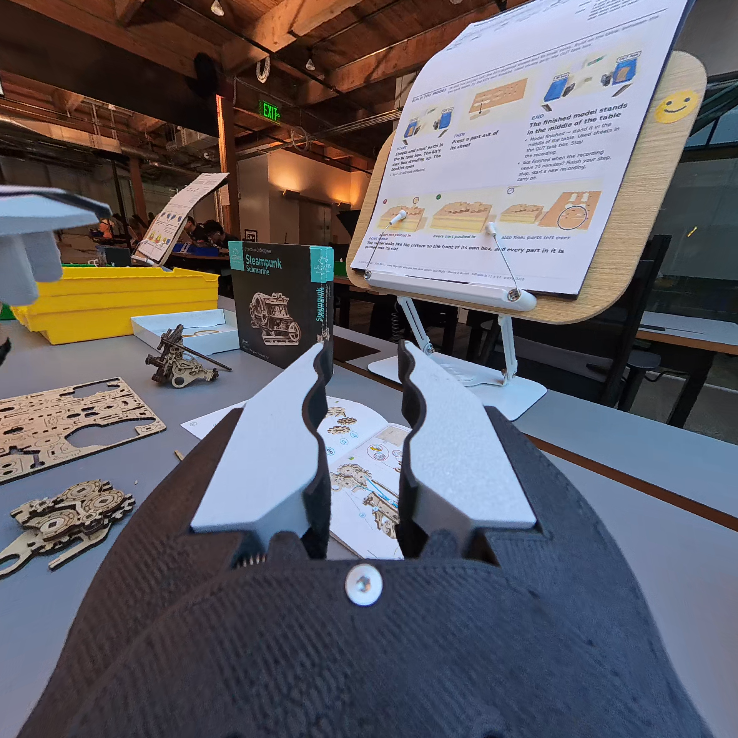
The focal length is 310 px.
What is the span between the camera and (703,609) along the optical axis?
0.167 metres

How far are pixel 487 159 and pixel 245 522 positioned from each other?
16.16 inches

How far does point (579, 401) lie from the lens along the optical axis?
16.31 inches

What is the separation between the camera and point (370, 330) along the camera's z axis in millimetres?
2511

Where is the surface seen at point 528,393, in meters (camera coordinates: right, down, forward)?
(0.216, 0.033, 0.418)

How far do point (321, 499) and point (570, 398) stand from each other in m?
0.448

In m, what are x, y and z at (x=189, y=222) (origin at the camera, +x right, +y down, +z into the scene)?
(-2.551, -2.086, 4.405)

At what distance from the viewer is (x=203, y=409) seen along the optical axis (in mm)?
333

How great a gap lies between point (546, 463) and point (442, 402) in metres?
0.031

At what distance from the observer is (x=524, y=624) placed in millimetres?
46

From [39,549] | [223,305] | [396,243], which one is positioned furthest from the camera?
[223,305]

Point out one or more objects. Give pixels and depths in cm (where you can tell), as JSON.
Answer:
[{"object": "stand", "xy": [459, 375]}, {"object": "instruction page", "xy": [511, 160], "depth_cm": 32.2}, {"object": "flat gear assembly", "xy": [63, 517], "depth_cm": 18.2}, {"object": "punched wooden sheet", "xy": [59, 427], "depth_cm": 28.1}, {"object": "open booklet", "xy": [359, 471], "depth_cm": 24.9}, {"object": "white tray", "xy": [191, 331]}]

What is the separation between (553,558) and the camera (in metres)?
0.057

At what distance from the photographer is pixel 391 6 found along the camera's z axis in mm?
3400

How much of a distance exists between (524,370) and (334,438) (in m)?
1.179

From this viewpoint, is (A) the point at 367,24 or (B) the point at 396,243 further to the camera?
(A) the point at 367,24

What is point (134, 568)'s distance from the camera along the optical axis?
56 mm

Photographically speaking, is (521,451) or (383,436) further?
(383,436)
